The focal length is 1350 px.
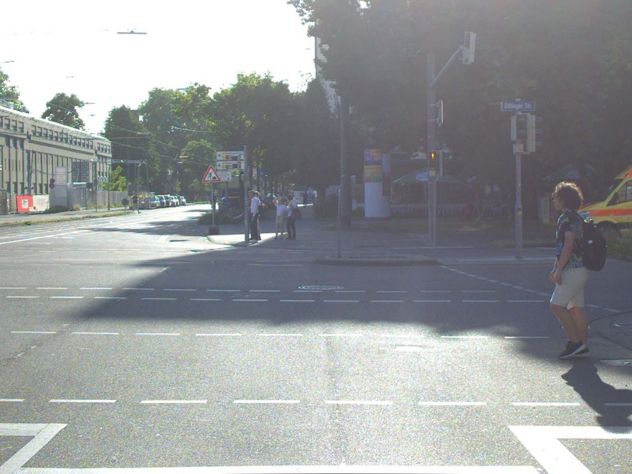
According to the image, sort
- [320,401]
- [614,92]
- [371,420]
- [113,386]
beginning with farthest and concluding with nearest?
[614,92]
[113,386]
[320,401]
[371,420]

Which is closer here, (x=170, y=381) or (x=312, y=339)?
(x=170, y=381)

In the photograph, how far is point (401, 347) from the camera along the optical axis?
47.9 feet

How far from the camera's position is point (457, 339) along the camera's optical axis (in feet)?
51.1

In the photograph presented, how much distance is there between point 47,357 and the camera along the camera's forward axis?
13368mm

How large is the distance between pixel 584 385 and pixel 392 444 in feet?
11.7

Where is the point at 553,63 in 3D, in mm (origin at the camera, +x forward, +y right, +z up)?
(46672, 8202, 5960)

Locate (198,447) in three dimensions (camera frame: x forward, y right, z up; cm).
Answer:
(858, -74, -132)

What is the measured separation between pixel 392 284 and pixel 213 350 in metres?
10.1

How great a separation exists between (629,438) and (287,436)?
228 centimetres

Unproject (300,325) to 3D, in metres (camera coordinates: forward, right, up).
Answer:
(17.20, -0.20, -1.11)

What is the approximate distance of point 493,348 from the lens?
1455cm

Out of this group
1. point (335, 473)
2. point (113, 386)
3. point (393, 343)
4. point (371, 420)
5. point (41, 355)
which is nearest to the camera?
point (335, 473)

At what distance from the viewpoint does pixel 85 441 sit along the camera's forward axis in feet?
29.0

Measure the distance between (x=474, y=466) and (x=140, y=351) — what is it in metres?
6.69

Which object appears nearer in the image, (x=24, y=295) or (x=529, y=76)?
(x=24, y=295)

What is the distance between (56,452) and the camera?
845 cm

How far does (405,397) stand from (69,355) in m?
4.22

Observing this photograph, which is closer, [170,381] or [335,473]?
[335,473]

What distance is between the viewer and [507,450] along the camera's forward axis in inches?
337

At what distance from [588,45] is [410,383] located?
36.6 metres

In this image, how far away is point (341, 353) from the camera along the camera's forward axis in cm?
1403

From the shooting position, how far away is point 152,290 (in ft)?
73.8
